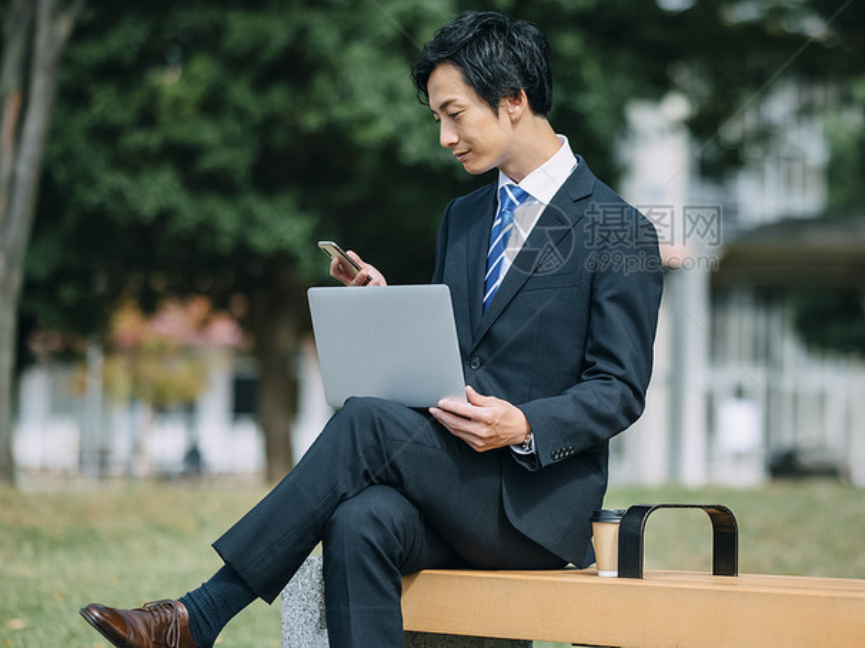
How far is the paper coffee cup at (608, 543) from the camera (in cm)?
646.8
